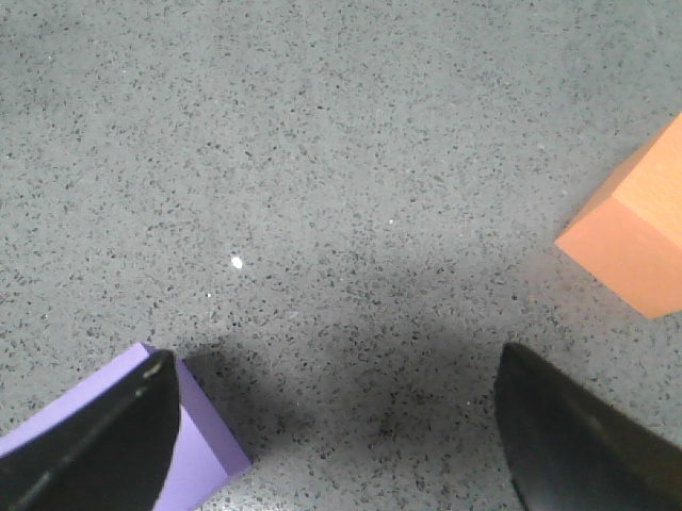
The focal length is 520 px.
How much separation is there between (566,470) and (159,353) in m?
0.073

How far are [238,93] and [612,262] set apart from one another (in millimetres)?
218

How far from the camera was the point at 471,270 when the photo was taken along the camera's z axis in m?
0.273

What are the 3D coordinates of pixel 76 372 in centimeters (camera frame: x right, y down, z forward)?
(-12.4, 6.1, 25.2)

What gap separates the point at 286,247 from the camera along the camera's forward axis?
275 mm

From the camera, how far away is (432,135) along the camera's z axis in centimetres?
29.9

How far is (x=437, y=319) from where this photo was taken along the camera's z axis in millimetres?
265

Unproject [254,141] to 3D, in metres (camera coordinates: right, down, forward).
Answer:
(-0.047, -0.057, 0.294)

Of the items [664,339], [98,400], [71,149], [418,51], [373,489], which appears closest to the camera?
[98,400]

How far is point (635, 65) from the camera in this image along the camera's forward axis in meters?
0.318

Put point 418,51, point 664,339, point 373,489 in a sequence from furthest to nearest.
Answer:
point 418,51, point 664,339, point 373,489

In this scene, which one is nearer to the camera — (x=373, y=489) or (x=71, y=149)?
(x=373, y=489)

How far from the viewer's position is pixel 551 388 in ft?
0.285

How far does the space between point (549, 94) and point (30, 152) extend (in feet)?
0.966

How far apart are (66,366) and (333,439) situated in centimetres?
13.1

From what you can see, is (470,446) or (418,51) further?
(418,51)

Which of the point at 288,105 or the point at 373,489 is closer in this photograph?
the point at 373,489

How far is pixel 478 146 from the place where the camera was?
297 millimetres

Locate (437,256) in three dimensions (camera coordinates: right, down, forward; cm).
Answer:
(5.2, 0.7, 27.6)

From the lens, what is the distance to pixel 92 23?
0.316 metres

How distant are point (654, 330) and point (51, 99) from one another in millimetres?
346

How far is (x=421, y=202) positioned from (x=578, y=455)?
21.3 cm

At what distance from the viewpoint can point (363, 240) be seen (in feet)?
0.909
